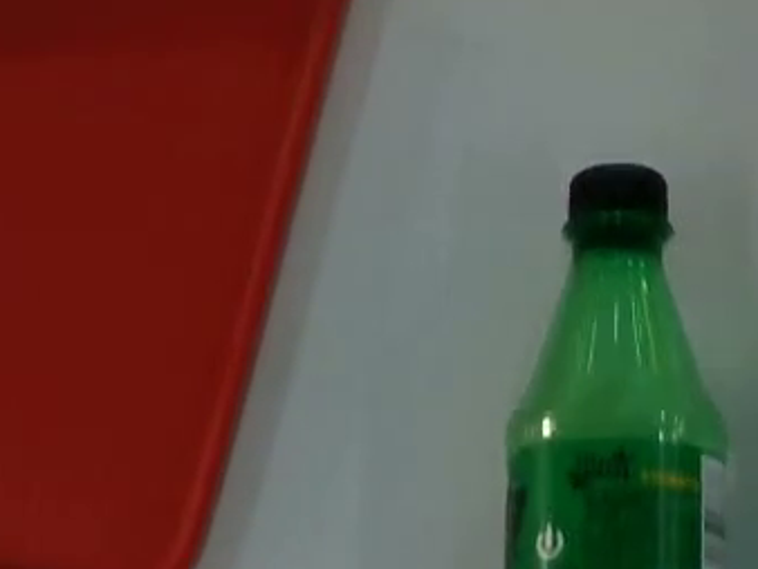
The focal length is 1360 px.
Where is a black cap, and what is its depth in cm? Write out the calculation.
Position in the image: (617, 187)
Opposite edges: (570, 194), (666, 191)
Size in pixels = sqrt((666 - 570)^2 + (194 - 191)^2) = 96 px
Real size ≈ 2.8 cm
Depth = focal length * real size / size in pixels = 1360 * 2.8 / 96 = 39.7 cm
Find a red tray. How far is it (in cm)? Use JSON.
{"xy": [84, 88], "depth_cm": 44.8}
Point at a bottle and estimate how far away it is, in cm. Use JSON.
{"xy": [617, 446], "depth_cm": 35.2}
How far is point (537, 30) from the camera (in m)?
0.45
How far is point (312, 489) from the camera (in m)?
0.42
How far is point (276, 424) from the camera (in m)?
0.42
